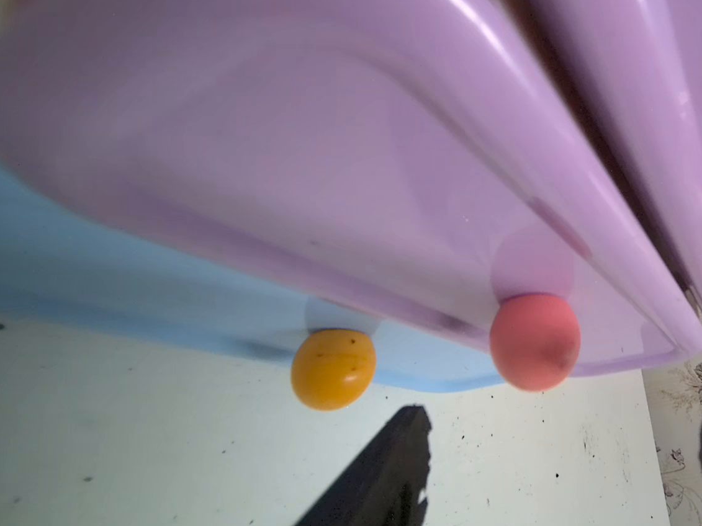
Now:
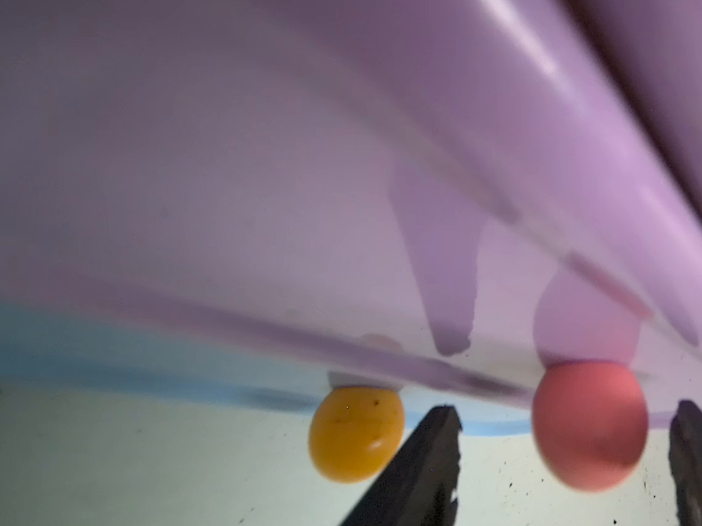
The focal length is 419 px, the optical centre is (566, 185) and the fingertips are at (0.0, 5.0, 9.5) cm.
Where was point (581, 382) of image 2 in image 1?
[530, 310]
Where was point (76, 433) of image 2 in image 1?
[73, 367]
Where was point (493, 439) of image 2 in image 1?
[449, 395]
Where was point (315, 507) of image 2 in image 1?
[295, 436]
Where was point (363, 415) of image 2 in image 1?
[341, 351]
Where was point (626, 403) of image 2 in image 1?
[565, 325]
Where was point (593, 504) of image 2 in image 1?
[537, 454]
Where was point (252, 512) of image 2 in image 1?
[233, 444]
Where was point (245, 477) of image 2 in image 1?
[228, 412]
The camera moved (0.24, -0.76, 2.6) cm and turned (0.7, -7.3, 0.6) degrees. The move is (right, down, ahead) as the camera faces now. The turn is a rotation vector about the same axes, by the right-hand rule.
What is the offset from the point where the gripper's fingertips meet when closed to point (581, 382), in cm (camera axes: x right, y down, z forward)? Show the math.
In image 1: (530, 310)
Lens distortion: small
With the camera's turn undone = (530, 310) rotated by (-0.7, 7.3, -0.6) degrees = (585, 315)
Parallax in y = 315 - 382 = -67 px
Pixels from centre = 315 - 185 = 130 px
Depth = (focal length · move down - pixels from centre · move ahead) / parallax = (419 · (-0.76) - 130 · 2.6) / (-67) = (-318.44 - 338) / (-67) = -656.44 / (-67) = 9.8 cm
Right of the camera ≈ 0.4 cm
Down from the camera ≈ 4.3 cm
From the fingertips = (right, down, depth) - fingertips = (0.4, 4.3, 9.8) - (0.0, 5.0, 9.5) = (0.4, -0.7, 0.3) cm
Between the fingers? maybe
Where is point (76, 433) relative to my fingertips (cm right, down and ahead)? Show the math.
In image 1: (73, 367)
Lens distortion: small
With the camera's turn undone = (73, 367) rotated by (-0.7, 7.3, -0.6) degrees = (184, 354)
Parallax in x = 184 - 76 = 108 px
Pixels from centre = 184 - 566 = -382 px
Depth = (focal length · move right - pixels from centre · move ahead) / parallax = (419 · 0.24 - (-382) · 2.6) / 108 = (100.56 - (-993.2)) / 108 = 1093.76 / 108 = 10.1 cm
Right of the camera ≈ -11.9 cm
Down from the camera ≈ 5.6 cm
From the fingertips = (right, down, depth) - fingertips = (-11.9, 5.6, 10.1) - (0.0, 5.0, 9.5) = (-11.9, 0.6, 0.6) cm
Between the fingers? no
